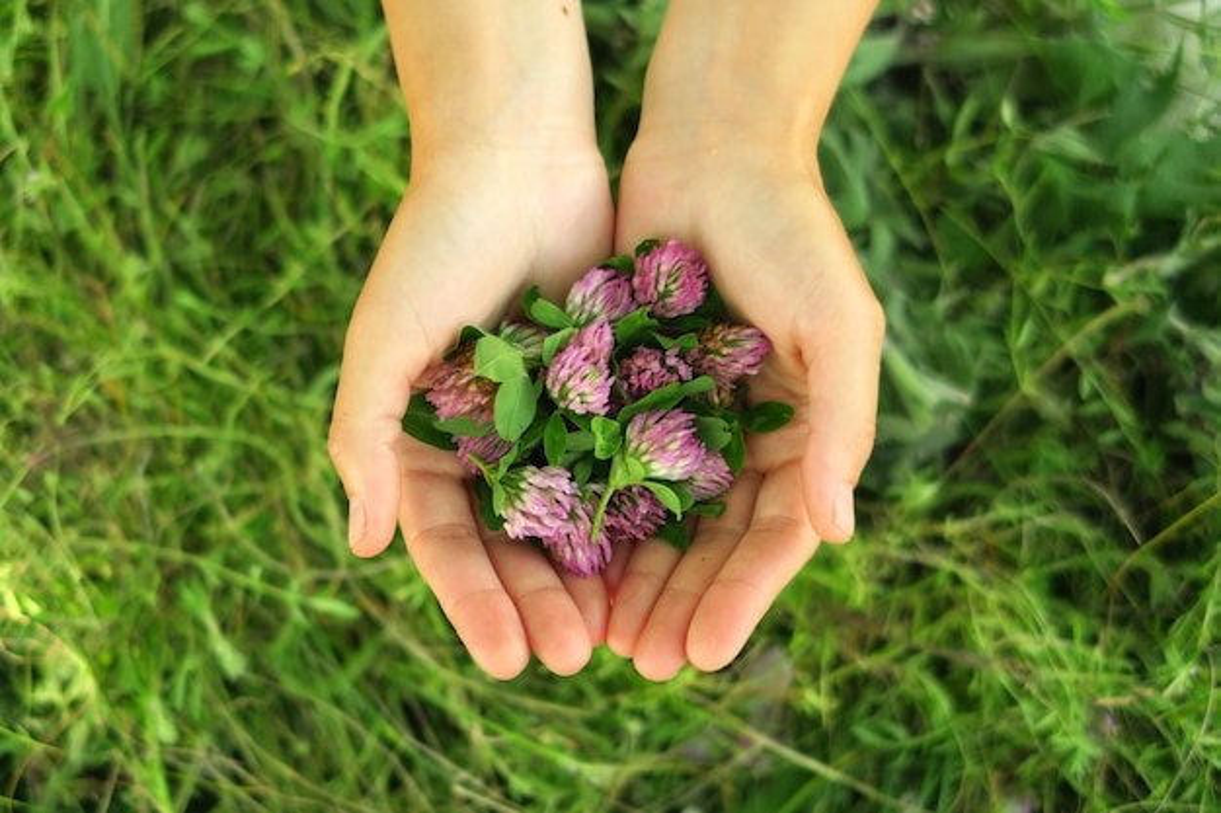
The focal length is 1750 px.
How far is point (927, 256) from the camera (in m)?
0.729
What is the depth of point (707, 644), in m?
0.556
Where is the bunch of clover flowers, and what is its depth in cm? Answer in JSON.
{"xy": [603, 408], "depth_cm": 57.0}
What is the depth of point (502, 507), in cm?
56.4
